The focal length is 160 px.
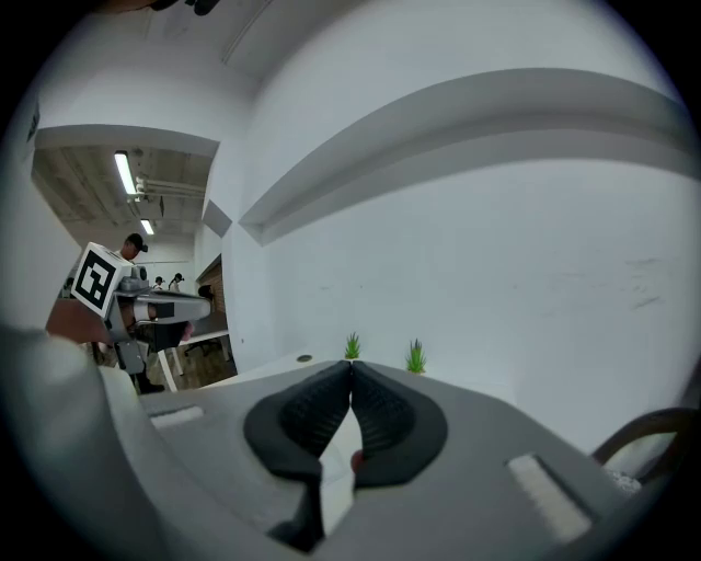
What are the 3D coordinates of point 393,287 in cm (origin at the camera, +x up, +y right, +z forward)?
(-2.1, 12.7, 48.9)

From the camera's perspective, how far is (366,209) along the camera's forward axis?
52.9 cm

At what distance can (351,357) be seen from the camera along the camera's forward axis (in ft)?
1.784

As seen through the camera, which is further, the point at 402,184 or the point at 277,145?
the point at 277,145

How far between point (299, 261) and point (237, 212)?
23.70 inches

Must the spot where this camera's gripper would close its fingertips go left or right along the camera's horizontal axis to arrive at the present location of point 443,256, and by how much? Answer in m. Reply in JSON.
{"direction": "right", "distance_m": 0.246}

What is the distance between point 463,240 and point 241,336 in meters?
1.179

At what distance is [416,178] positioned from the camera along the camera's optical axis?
1.376 ft

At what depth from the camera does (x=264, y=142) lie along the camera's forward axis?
0.670 metres

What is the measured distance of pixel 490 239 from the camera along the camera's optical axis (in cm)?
32.5

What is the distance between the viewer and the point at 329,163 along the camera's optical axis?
1.697 feet

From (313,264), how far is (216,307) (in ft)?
9.112

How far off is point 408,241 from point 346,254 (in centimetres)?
22.8

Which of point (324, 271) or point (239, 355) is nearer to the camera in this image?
point (324, 271)

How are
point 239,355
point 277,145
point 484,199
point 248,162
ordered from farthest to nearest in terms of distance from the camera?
point 239,355
point 248,162
point 277,145
point 484,199

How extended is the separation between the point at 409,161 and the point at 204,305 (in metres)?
0.602

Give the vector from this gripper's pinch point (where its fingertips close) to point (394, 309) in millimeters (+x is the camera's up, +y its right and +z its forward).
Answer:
(-35, 139, 383)

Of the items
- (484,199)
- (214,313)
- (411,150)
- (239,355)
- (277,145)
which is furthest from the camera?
(214,313)

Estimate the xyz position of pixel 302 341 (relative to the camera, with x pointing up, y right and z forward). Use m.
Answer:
(-0.308, -0.248, 0.794)

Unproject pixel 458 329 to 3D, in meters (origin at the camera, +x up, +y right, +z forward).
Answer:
(-0.128, 0.280, 0.381)

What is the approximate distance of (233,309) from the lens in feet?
3.024

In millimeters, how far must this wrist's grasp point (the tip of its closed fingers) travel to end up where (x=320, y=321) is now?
620

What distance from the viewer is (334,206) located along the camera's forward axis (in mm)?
613

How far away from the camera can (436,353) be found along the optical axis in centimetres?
41.7

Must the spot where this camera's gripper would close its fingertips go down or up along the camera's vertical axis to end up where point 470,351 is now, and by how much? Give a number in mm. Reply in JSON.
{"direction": "down", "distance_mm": 133}

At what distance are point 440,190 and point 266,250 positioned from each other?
984mm

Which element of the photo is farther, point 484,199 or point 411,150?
point 411,150
